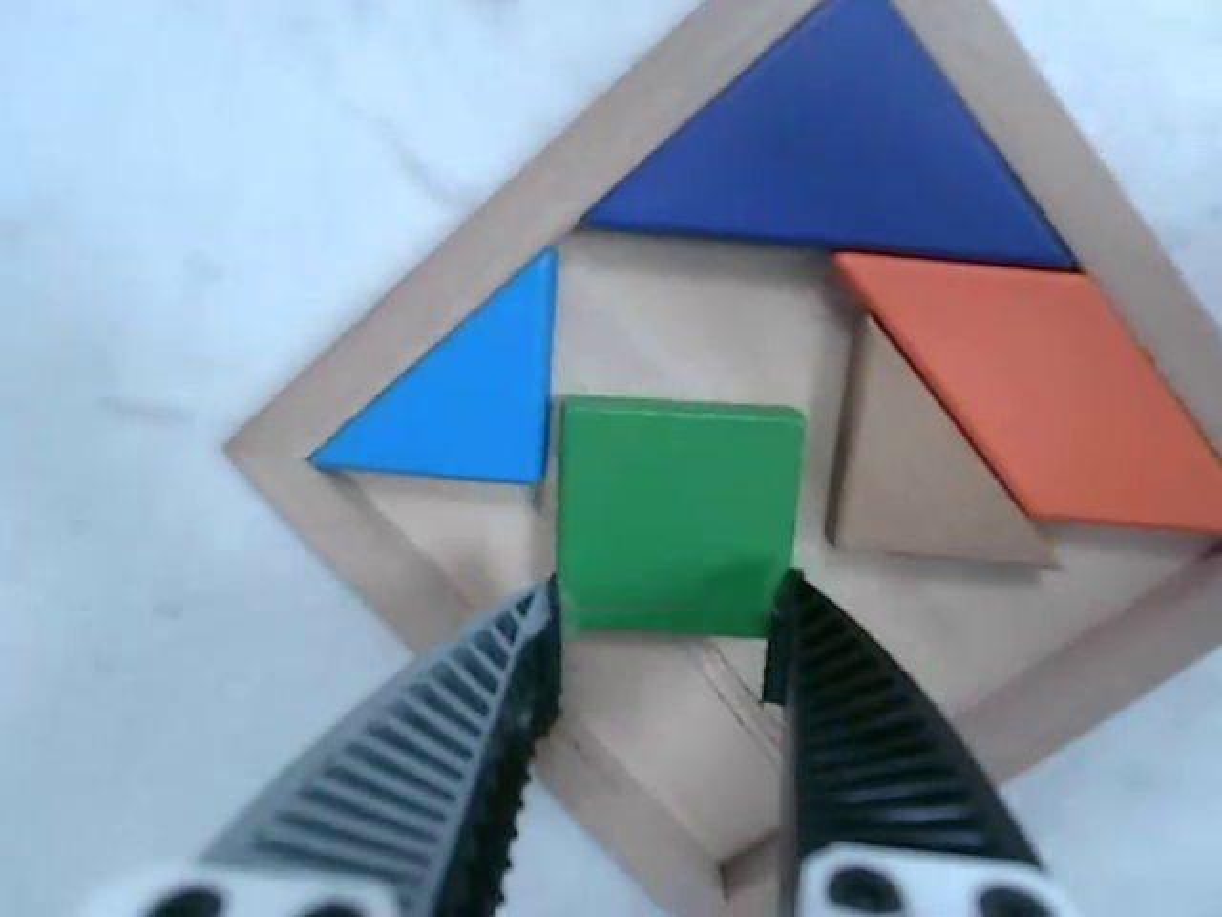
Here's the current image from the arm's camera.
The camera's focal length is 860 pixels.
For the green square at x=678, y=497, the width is 1.4 in.
